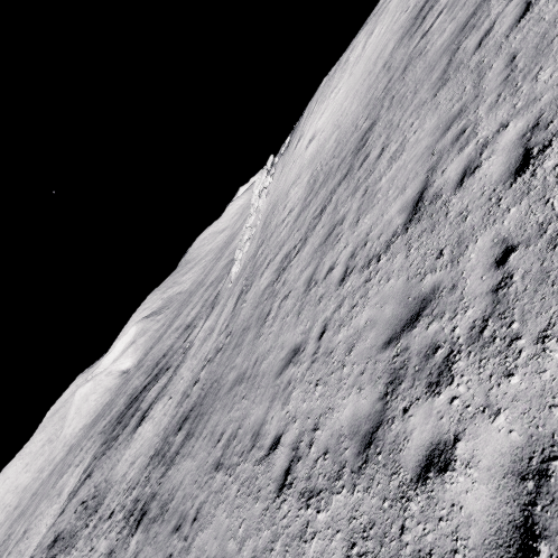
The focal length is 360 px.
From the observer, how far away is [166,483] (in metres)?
13.9

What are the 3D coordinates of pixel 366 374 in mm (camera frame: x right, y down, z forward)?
(1309, 1419, 5176)

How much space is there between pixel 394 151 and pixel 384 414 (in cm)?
675

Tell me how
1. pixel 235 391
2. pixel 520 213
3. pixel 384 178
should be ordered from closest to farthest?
pixel 520 213 < pixel 384 178 < pixel 235 391

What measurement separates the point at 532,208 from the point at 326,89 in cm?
2037

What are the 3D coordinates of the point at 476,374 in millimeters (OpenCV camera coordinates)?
(1980, 959, 3417)

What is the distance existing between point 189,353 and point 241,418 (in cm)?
2126

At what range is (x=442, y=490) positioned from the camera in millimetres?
3155

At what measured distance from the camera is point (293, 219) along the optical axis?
16.3 meters

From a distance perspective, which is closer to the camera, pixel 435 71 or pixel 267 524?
pixel 267 524

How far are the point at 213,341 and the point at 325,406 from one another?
1628 centimetres

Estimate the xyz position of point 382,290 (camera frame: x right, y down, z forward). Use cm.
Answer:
(177, 21, 596)

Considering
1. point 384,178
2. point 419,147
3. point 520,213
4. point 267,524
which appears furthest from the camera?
point 384,178

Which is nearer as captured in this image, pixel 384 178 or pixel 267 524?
pixel 267 524

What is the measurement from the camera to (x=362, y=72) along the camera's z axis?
16954mm

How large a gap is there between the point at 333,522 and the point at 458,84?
8253 millimetres

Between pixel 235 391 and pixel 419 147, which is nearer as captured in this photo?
pixel 419 147

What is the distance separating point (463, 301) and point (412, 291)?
3.53ft

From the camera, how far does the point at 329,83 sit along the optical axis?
21173 mm

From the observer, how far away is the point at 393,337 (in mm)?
5009

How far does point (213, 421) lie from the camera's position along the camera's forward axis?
1207cm

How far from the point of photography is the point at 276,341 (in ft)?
33.0

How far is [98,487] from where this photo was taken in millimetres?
32925
